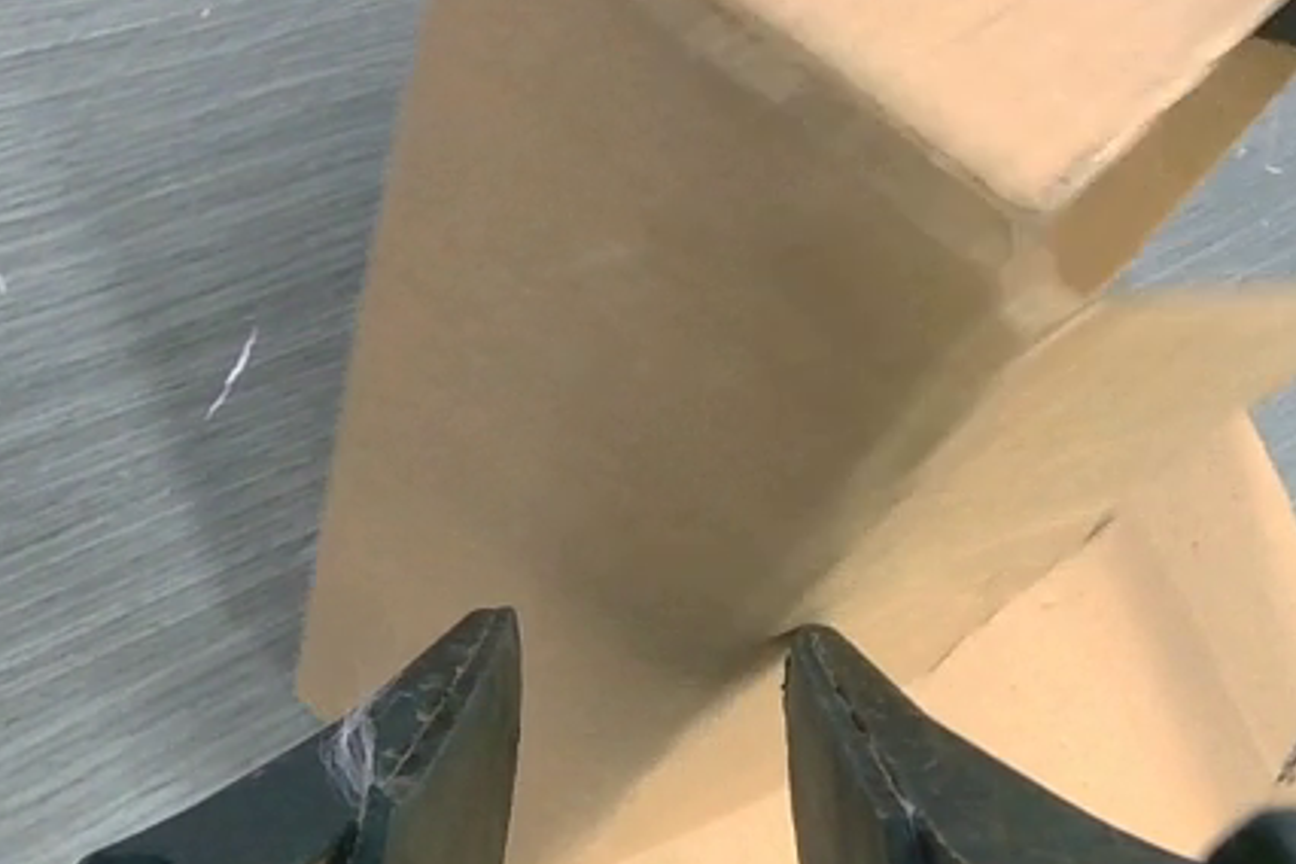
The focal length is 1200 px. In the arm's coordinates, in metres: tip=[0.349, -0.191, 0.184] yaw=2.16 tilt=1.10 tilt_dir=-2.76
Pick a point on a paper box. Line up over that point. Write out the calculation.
Paper box: at (822, 71)
Where the gripper would land: (586, 639)
Offset right in the image ≈ -0.009 m (measured parallel to the ground, though from here the point appears right of the landing spot)
Offset up in the image ≈ 0.044 m
Image right, in the arm's axes = (cos(yaw), sin(yaw)) = (cos(2.16), sin(2.16)) = (-0.556, 0.831)
Image up, in the arm's axes = (-sin(yaw), cos(yaw)) = (-0.831, -0.556)
Move = offset right · image right + offset up · image up = -0.009 · (-0.556, 0.831) + 0.044 · (-0.831, -0.556) = (-0.032, -0.032) m
New position = tip + move = (0.349, -0.191) + (-0.032, -0.032) = (0.317, -0.223) m
Length of the move = √((-0.032)² + (-0.032)²) = 0.045 m
Lined up before the move (within 0.02 m)? 0.045 ≥ 0.02, so no
